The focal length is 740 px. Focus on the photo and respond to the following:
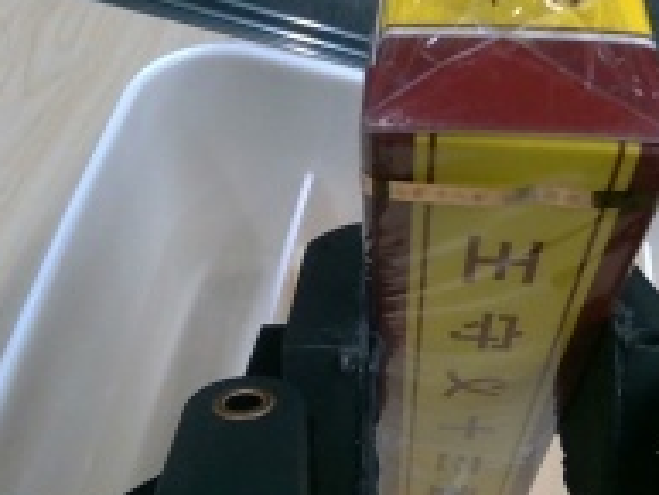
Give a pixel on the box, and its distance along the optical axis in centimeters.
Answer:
(513, 240), 6.8 centimeters

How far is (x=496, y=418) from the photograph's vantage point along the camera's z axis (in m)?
0.092

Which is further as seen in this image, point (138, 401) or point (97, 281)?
point (138, 401)

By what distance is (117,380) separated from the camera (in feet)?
0.653

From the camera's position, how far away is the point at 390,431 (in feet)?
0.314

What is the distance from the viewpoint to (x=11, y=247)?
252mm

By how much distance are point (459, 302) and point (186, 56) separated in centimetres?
13.2

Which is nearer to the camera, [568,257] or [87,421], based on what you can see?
[568,257]

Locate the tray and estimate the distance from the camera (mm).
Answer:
[186, 155], 208 mm

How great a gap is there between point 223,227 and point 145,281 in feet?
0.126

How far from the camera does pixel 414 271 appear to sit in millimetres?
73

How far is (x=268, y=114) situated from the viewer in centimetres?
20.2

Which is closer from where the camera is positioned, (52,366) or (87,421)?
(52,366)

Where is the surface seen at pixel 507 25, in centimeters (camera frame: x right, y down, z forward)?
(1.6, -2.0, 6.6)

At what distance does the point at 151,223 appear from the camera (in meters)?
0.206

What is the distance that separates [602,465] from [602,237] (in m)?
0.028

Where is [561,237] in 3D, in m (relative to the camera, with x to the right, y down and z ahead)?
(0.022, -0.001, 0.067)

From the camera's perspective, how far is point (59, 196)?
0.265 m

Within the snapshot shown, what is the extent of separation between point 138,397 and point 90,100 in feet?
0.420
